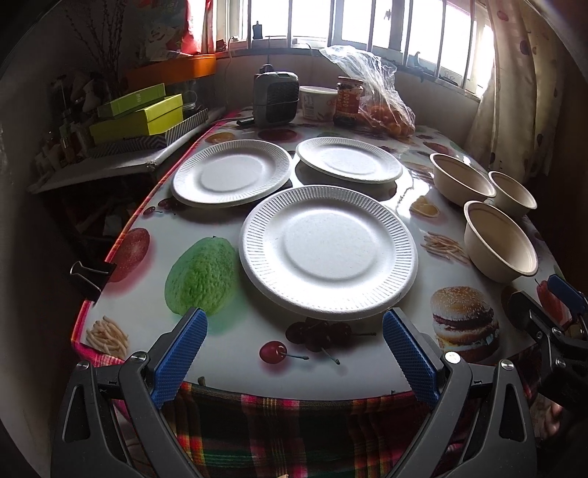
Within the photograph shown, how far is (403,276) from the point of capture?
0.181 metres

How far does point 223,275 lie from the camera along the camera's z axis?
0.194 metres

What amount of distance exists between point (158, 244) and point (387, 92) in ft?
2.157

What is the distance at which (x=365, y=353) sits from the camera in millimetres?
148

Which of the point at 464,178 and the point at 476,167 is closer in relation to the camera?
the point at 464,178

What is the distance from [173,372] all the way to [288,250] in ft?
0.515

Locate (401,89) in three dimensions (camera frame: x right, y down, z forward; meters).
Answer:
(0.391, -0.564, 0.598)

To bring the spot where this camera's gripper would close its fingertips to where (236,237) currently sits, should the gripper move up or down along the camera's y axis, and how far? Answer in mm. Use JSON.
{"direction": "up", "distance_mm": 44}

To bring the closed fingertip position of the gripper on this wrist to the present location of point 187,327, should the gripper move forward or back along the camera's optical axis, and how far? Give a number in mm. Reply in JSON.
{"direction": "back", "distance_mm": 41}

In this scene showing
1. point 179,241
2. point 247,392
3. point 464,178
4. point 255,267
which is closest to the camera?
point 247,392

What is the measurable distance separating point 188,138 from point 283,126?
246mm

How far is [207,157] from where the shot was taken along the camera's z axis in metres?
0.329

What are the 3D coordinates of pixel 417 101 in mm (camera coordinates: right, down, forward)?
(462, -538, 615)

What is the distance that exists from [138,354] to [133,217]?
0.822 ft

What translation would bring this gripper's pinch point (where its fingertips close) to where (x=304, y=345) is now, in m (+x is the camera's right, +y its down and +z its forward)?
(0.009, 0.037, 0.023)

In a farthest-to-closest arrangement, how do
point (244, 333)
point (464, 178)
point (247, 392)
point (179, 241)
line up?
point (464, 178), point (179, 241), point (244, 333), point (247, 392)

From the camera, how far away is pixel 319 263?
204 millimetres

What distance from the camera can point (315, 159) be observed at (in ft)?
1.088

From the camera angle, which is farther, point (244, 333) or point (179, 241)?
point (179, 241)

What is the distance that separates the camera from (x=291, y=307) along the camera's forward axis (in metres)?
0.162

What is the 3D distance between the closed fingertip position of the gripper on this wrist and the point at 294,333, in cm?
4.2

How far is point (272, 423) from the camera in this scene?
0.402ft

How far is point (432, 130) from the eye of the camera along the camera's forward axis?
1.962 ft

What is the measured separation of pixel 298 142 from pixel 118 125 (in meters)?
0.458

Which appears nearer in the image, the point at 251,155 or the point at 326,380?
the point at 326,380

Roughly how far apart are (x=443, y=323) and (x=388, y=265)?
0.252 ft

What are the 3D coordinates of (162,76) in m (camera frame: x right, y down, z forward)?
(-0.385, -0.506, 0.443)
